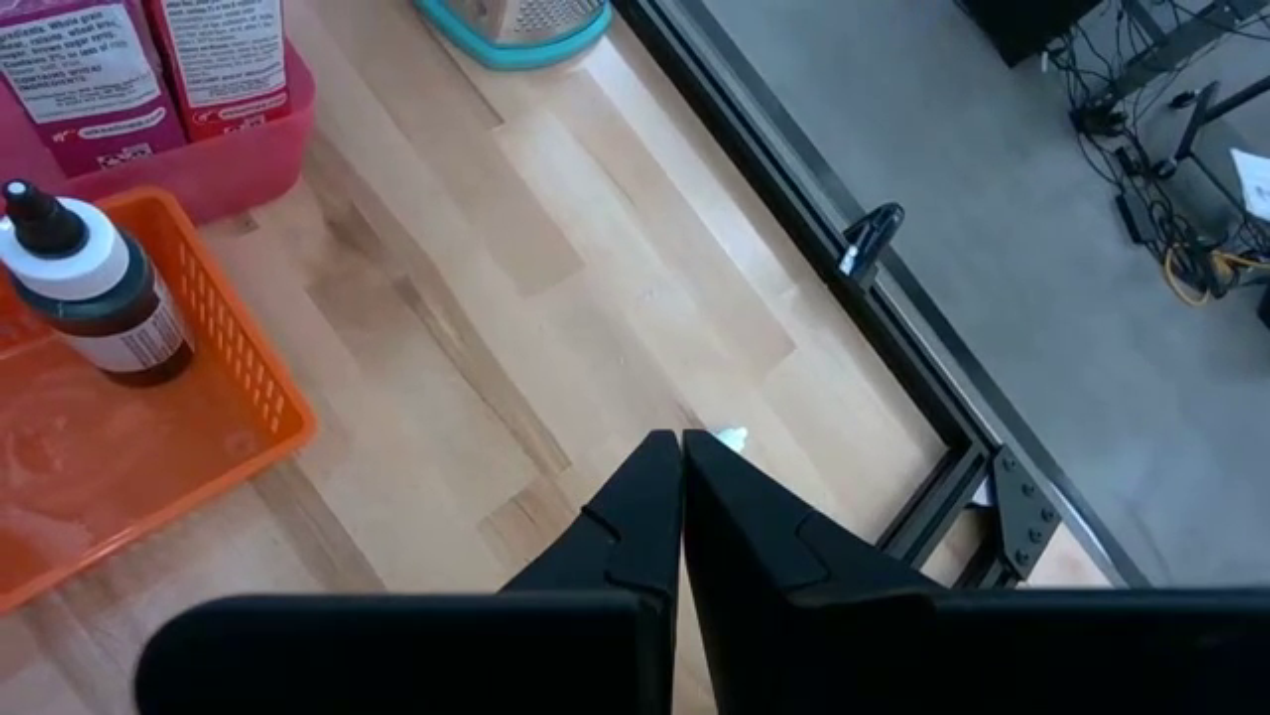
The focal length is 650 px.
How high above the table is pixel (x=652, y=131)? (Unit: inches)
Its height is 0.0 inches.
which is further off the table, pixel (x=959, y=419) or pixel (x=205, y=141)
Pixel (x=205, y=141) is higher.
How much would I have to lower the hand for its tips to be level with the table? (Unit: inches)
I'd estimate 8.4 inches.
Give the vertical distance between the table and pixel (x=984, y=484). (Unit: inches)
It's 0.7 inches up.
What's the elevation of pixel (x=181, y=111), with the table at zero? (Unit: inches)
It's 2.8 inches up.
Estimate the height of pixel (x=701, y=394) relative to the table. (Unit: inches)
It's 0.0 inches up.
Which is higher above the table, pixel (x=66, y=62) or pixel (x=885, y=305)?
It's pixel (x=66, y=62).
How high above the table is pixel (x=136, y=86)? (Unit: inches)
It's 3.7 inches up.
